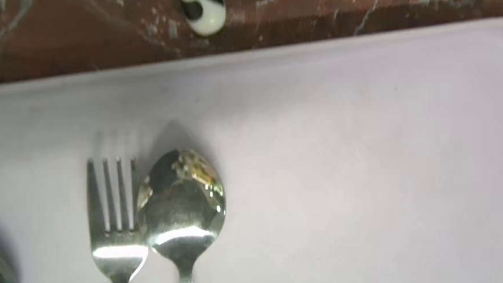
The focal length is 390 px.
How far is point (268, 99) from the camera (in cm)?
16.5
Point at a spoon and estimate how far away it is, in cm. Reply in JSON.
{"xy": [180, 198], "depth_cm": 15.0}
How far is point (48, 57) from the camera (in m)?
0.150
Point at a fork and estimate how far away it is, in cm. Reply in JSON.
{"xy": [119, 248], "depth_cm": 16.5}
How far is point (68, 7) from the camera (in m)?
0.147
